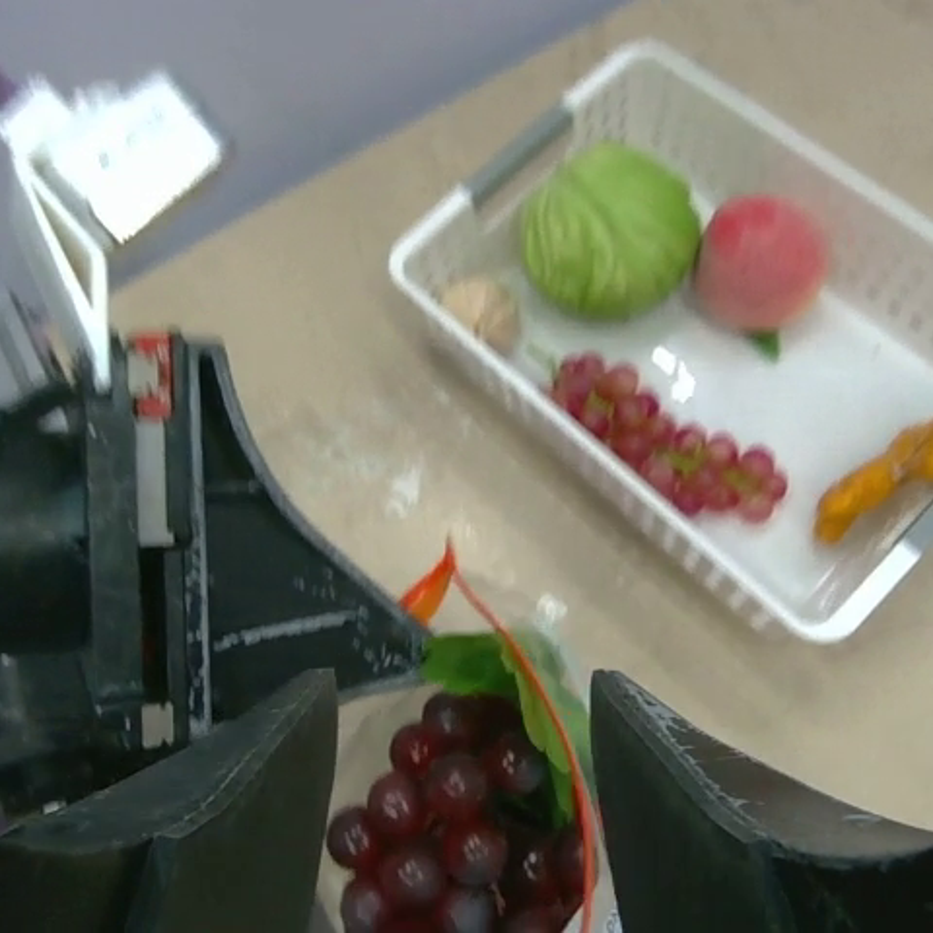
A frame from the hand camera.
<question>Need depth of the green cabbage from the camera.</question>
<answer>44.6 centimeters</answer>
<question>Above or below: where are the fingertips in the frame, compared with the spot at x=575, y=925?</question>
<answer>above</answer>
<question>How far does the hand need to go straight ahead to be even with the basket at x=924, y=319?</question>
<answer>31.8 centimeters</answer>
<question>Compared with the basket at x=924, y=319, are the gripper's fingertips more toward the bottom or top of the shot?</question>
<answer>bottom</answer>
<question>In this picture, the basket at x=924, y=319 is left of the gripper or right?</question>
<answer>right</answer>
